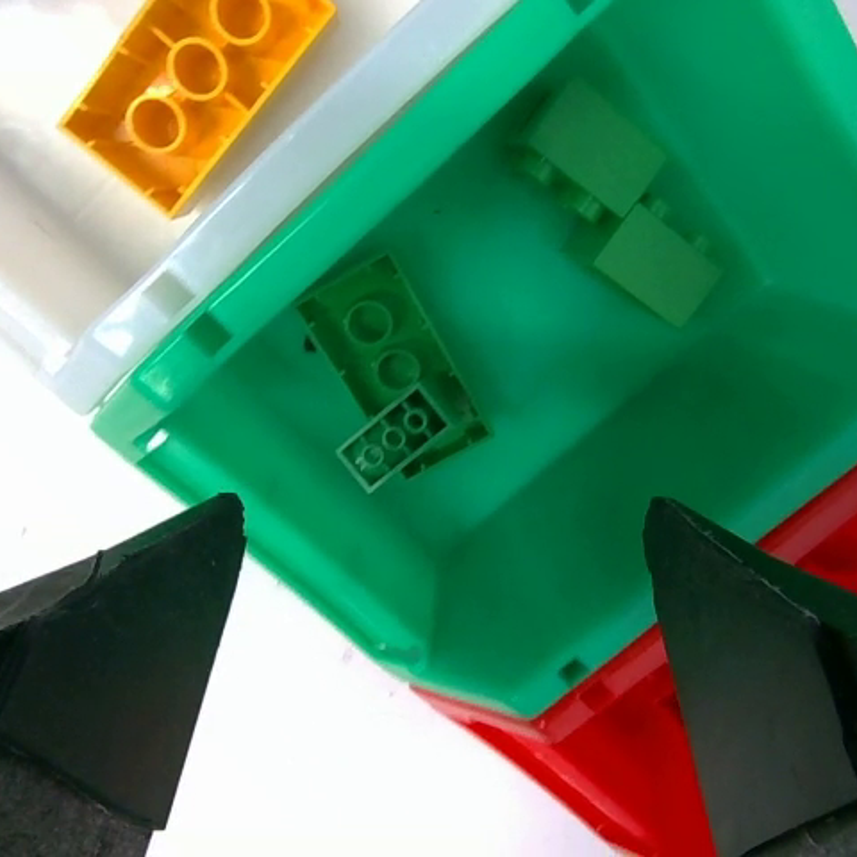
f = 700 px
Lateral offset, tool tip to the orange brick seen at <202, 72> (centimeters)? left by 5.8
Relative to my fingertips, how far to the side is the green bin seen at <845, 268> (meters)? right by 0.096
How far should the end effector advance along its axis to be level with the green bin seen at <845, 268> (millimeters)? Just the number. 56
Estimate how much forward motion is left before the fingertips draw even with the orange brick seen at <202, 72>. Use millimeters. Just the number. 87
